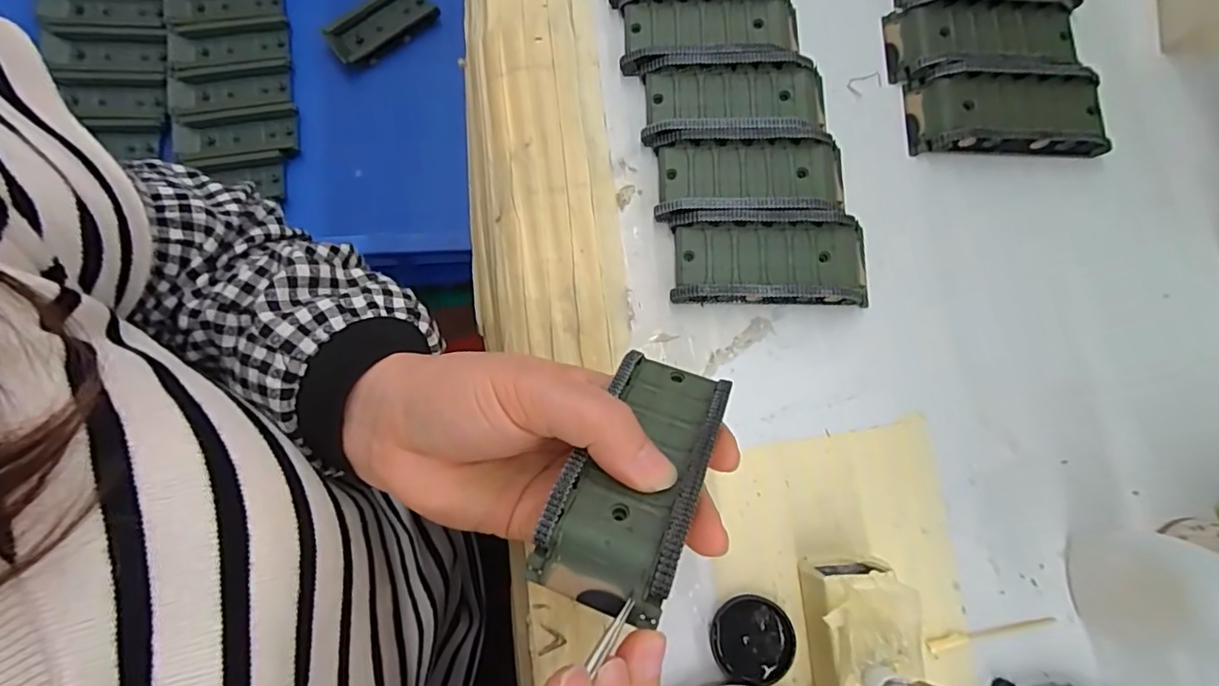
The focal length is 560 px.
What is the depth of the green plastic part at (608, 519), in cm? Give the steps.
Endpoints: (665, 364), (588, 607)
Actual size: about 8.8 cm
Size in the image = sqrt((665 - 588)^2 + (607 - 364)^2) = 255 px
Depth = focal length * actual size / size in the image = 560 * 8.8 / 255 = 19.3 cm
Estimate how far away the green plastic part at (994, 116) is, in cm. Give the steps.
Endpoints: (903, 109), (1101, 110)
Actual size: about 10.3 cm
Size in the image = sqrt((1101 - 903)^2 + (110 - 109)^2) = 198 px
Depth = focal length * actual size / size in the image = 560 * 10.3 / 198 = 29.1 cm
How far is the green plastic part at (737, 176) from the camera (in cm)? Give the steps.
Endpoints: (658, 182), (841, 170)
Actual size: about 9.4 cm
Size in the image = sqrt((841 - 658)^2 + (182 - 170)^2) = 183 px
Depth = focal length * actual size / size in the image = 560 * 9.4 / 183 = 28.8 cm
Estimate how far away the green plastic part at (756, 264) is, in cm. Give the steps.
Endpoints: (675, 261), (865, 265)
Actual size: about 9.4 cm
Size in the image = sqrt((865 - 675)^2 + (265 - 261)^2) = 190 px
Depth = focal length * actual size / size in the image = 560 * 9.4 / 190 = 27.7 cm
